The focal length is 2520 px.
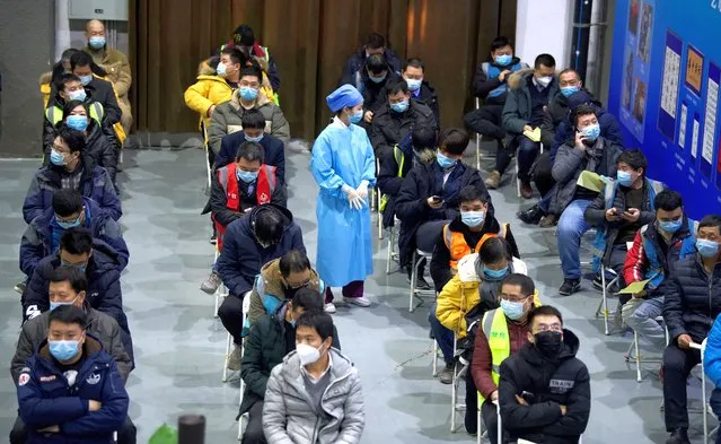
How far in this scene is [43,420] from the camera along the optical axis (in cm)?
1176

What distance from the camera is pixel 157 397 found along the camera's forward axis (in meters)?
14.9

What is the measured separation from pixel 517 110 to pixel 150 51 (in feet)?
13.2

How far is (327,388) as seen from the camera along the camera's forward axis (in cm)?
1186

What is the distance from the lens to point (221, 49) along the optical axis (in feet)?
72.0

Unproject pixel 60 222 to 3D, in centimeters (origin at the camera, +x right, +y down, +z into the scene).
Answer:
(-176, 0, 1477)

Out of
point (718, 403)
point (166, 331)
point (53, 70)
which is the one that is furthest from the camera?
point (53, 70)

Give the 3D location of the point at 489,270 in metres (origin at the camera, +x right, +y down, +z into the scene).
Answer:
(0.72, 0.27, 14.09)

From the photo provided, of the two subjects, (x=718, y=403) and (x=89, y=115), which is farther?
(x=89, y=115)

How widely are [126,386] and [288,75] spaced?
376 inches

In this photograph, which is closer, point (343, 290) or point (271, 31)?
point (343, 290)

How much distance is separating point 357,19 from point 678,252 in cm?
916

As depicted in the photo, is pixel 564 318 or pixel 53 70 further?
pixel 53 70

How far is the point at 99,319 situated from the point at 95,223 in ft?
7.70

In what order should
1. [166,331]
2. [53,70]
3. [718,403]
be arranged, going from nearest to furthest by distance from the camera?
[718,403] < [166,331] < [53,70]

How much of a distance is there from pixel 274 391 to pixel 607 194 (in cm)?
598

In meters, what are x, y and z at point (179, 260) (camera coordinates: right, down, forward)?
(-1.38, 0.29, 19.22)

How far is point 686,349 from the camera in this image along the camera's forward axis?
46.2 ft

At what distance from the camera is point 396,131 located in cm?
1973

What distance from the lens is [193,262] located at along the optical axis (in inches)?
753

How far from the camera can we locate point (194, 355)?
16.0 metres

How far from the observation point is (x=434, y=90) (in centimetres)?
2224

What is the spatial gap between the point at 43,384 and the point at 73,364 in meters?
0.18
